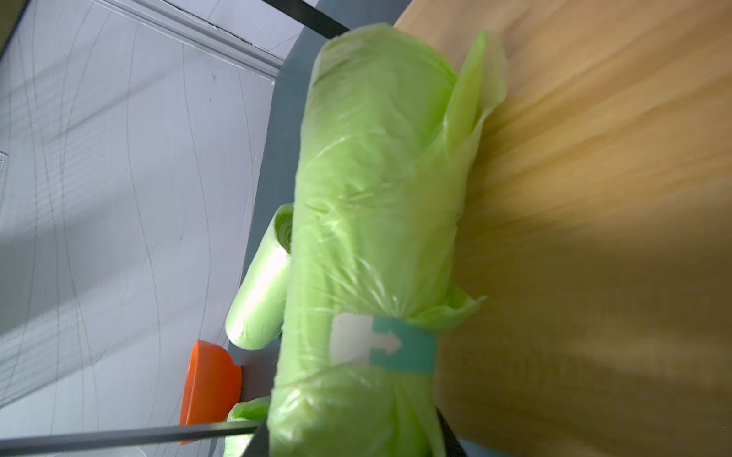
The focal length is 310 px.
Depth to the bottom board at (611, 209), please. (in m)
0.079 m
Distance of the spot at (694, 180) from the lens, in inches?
2.7 in
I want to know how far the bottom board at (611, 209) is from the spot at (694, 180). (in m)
0.014 m
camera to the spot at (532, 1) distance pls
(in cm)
10.9 cm
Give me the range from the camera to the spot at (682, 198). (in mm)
69 mm
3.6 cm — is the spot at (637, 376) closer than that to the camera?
no
